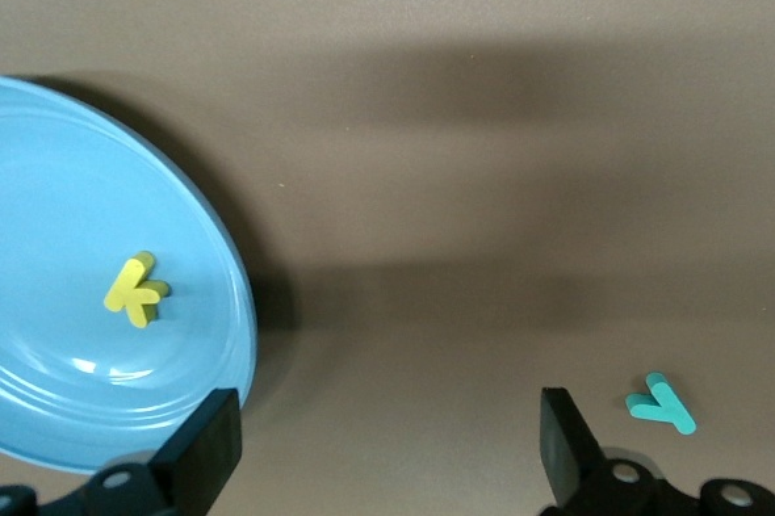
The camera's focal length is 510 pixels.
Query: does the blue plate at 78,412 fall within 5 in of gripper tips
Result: no
